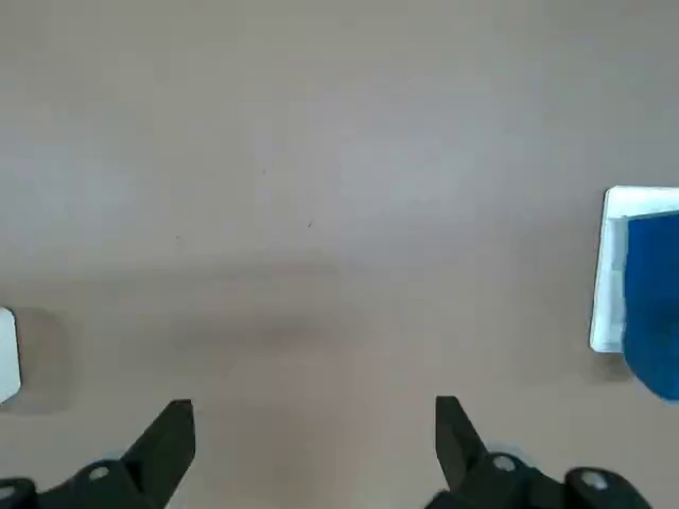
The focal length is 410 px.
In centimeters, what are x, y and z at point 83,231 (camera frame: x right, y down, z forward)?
(-37.3, -3.6, 59.0)

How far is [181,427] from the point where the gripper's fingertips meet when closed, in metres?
0.049

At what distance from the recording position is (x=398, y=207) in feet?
1.913

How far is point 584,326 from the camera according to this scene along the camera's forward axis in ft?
1.962

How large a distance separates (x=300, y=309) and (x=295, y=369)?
93 mm

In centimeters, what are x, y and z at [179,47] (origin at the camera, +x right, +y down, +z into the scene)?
(-22.2, -28.9, 56.2)

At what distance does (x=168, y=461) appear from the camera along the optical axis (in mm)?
120

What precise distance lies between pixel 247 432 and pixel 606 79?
0.723m

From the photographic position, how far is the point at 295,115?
570 millimetres

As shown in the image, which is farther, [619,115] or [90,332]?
[90,332]

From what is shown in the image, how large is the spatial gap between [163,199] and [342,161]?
0.852ft

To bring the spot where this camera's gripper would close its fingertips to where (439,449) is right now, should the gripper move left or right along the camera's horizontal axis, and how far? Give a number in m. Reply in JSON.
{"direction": "right", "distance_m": 0.039}

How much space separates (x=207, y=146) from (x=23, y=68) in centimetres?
27.3

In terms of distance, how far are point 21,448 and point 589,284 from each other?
0.887 meters

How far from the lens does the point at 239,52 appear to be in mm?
562

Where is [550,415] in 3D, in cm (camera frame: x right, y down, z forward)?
(31.5, 23.9, 61.3)

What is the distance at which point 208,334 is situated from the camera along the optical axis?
60.6 cm

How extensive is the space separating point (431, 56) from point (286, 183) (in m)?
0.264

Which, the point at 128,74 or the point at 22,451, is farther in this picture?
the point at 22,451

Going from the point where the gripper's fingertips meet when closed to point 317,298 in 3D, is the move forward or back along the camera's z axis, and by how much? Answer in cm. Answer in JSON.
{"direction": "forward", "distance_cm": 44.3}

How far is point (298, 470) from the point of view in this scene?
2.061 feet

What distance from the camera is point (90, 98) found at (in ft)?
1.868

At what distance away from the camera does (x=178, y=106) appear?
1.870ft

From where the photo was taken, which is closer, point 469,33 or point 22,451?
point 469,33

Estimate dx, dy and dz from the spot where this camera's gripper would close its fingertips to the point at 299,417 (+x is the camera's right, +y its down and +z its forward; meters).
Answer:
(-0.054, 0.189, 0.464)
